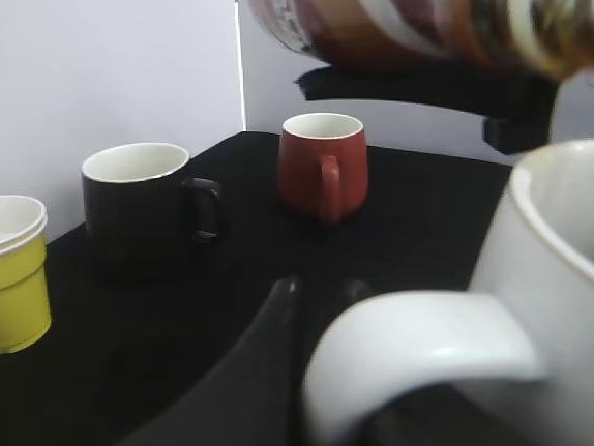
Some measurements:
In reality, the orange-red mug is nine centimetres wide.
